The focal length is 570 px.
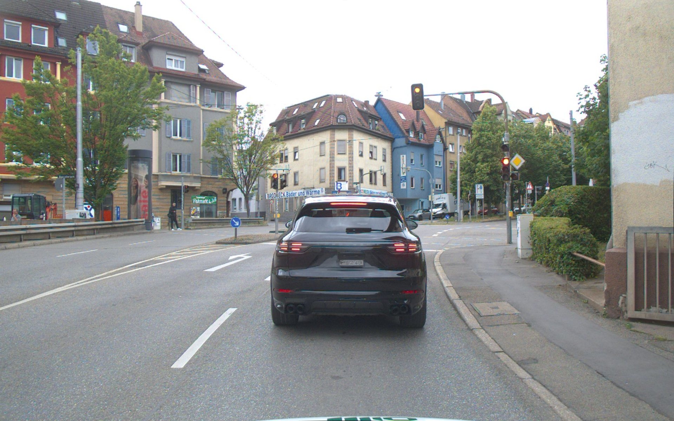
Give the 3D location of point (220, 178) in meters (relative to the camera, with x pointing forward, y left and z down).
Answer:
(51.02, 11.00, -2.45)

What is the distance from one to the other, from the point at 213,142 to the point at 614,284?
53863mm

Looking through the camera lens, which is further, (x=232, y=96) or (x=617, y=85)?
(x=232, y=96)

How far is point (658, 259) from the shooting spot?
708 centimetres

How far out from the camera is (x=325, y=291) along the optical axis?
657cm

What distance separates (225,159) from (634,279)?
49701 mm

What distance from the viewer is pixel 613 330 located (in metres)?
6.62

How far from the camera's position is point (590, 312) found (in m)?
7.53

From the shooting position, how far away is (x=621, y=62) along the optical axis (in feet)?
24.5

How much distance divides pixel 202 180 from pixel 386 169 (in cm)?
2974

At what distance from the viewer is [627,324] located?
6873 millimetres

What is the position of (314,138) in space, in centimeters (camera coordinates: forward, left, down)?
(7308, 366, -850)

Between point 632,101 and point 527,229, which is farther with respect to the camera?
point 527,229

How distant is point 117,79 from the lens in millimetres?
29905

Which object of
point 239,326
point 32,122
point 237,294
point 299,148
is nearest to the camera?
point 239,326

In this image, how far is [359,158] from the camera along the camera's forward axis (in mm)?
72079

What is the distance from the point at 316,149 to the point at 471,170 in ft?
64.8

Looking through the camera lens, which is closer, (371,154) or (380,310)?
(380,310)

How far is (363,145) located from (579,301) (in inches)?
2574

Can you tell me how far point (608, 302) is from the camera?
742 cm

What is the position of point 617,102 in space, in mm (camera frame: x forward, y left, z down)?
(7473, -3626, -1313)

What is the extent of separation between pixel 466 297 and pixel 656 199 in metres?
3.10

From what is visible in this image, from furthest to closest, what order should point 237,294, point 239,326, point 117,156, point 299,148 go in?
point 299,148 > point 117,156 > point 237,294 > point 239,326
